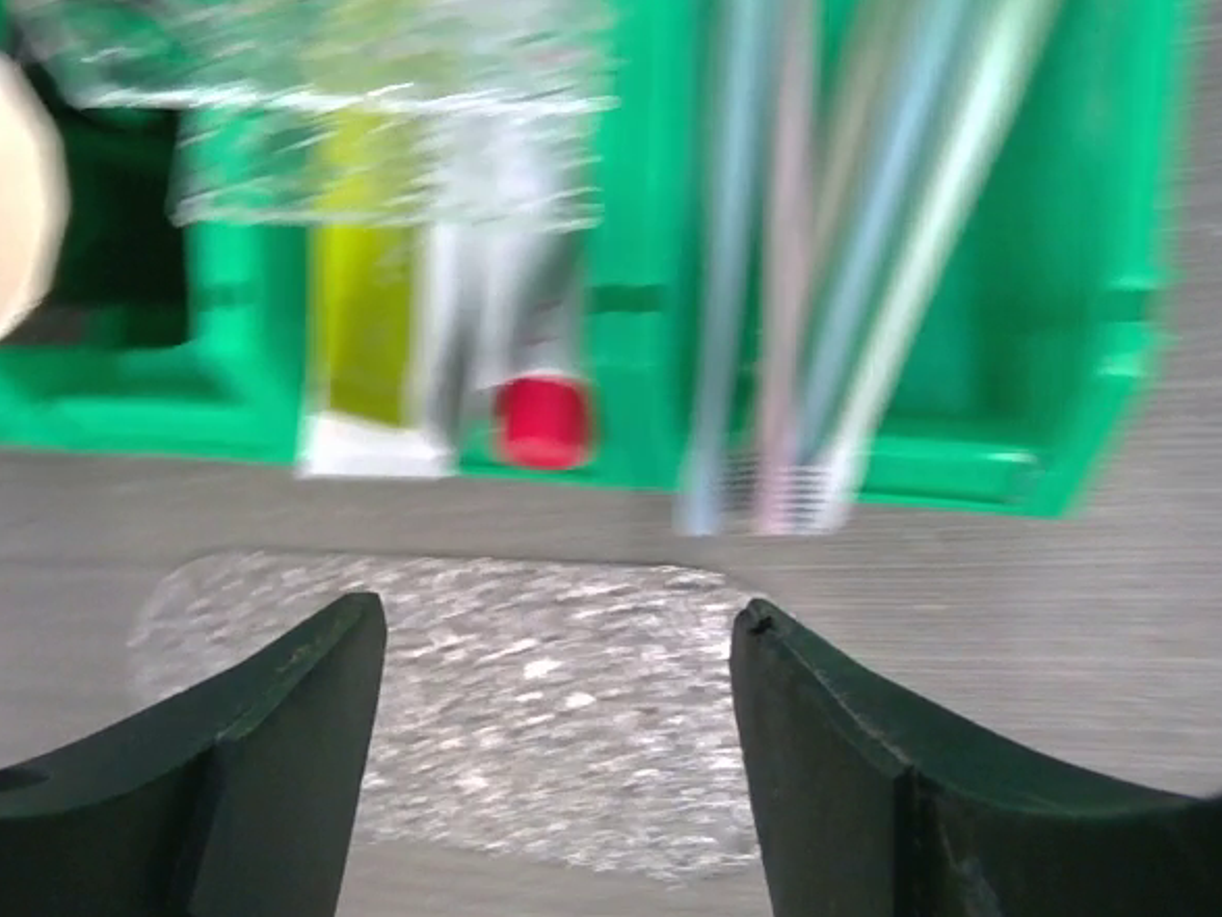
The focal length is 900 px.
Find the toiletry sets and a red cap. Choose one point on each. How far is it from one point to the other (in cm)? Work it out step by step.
Toiletry sets: at (383, 306), depth ~ 24.8 cm
Red cap: at (543, 418), depth ~ 24.9 cm
Offset across the image ~ 5.4 cm
Depth offset = 24.9 - 24.8 = 0.1 cm
Straight-line distance = sqrt(offset across the image**2 + depth offset**2) = sqrt(5.4**2 + 0.1**2) = 5.4 cm
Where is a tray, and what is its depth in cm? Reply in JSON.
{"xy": [634, 387], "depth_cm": 23.9}
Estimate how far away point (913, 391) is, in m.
0.283
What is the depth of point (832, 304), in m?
0.248
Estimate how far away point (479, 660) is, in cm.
34.5
